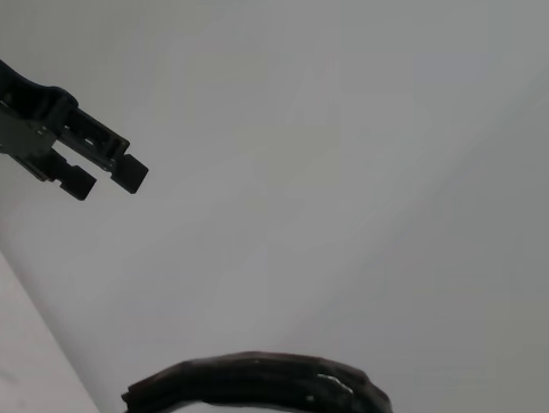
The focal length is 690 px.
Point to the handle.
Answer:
(268, 387)

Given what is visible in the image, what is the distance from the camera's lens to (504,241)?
18.95 inches

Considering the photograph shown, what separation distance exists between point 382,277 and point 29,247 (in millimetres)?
412

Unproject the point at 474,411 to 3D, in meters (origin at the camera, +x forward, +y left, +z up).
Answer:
(0.448, -0.127, -0.130)

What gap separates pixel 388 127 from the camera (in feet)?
1.847

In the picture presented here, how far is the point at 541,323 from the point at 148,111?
0.443m

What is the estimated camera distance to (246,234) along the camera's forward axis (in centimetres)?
59.2

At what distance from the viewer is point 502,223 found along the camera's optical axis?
19.15 inches

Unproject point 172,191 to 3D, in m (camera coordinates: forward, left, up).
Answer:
(0.658, 0.097, 0.015)

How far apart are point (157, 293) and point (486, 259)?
288mm

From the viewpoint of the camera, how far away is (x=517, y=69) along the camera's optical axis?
1.727ft

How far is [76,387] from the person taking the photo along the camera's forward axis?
61.8cm

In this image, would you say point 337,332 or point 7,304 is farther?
point 7,304

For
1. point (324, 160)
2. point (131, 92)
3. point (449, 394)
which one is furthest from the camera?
point (131, 92)

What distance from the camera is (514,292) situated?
1.526ft

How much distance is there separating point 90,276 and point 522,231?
0.402 m

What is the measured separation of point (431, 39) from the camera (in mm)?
575
